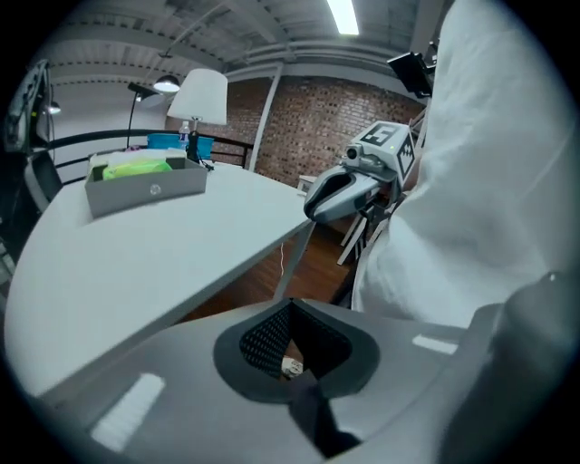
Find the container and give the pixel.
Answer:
[149,190]

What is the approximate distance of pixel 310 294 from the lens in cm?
103.4

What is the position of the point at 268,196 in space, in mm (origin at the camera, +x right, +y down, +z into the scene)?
(-65, -103, 394)

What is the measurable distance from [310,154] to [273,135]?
731 millimetres

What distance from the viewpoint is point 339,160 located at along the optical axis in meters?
1.75

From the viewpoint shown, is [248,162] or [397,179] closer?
[397,179]

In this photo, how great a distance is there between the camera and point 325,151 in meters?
1.79

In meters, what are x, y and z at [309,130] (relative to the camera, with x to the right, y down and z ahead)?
(0.276, -1.494, 1.768)

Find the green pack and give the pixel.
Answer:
(137,169)

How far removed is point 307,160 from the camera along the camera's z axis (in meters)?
1.94

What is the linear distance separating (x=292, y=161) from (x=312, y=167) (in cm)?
34.1

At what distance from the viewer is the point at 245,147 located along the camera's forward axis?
202.7 centimetres

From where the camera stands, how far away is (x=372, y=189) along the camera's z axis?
0.517 ft

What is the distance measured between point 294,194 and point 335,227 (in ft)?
5.39

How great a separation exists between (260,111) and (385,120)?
6.284 ft

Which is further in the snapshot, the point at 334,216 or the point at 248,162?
the point at 248,162

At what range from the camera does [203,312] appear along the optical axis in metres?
0.69

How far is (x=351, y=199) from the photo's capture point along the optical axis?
0.16 metres

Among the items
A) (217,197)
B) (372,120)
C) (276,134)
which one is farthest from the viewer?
(276,134)
